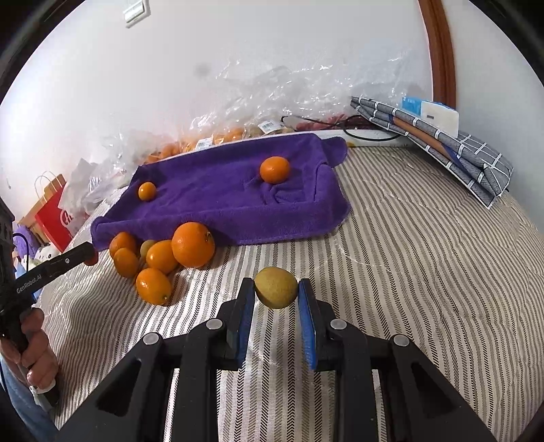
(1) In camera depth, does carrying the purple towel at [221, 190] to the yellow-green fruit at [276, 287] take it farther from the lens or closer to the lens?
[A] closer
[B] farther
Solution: A
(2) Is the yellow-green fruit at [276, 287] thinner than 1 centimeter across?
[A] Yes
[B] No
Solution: B
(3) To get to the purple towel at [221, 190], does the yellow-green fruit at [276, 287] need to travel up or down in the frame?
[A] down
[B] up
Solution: B
